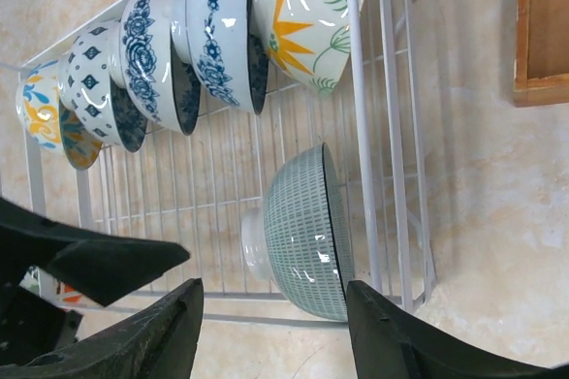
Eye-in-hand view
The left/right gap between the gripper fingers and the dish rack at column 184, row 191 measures 11 centimeters left.
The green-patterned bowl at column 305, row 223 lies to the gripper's right.
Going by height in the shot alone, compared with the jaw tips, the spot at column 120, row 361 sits lower.
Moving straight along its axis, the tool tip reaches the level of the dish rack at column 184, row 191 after 24 centimeters.
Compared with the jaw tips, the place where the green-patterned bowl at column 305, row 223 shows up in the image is higher.
